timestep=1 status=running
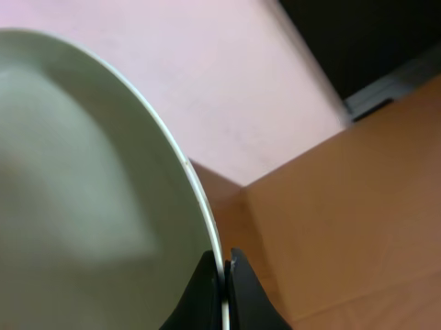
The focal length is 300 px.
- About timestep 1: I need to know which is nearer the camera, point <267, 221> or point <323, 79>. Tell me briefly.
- Pretty sure it's point <323, 79>.
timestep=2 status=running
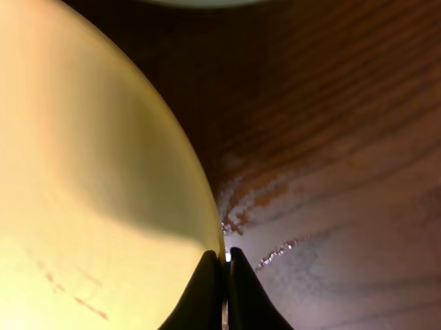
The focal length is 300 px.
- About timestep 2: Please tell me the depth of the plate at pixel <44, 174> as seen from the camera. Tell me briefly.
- Roughly 13.0 cm from the viewpoint.
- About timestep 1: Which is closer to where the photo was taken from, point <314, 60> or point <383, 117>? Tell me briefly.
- Going with point <314, 60>.
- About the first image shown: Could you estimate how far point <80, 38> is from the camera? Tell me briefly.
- Close to 46.8 cm.
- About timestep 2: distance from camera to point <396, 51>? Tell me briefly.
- 12.5 cm.
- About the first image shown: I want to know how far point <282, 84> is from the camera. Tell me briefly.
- Depth: 67.8 cm.
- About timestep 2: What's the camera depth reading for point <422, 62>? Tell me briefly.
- Its depth is about 12.6 cm.
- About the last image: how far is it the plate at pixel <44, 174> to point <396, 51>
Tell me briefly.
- Best guess: 16.1 cm.
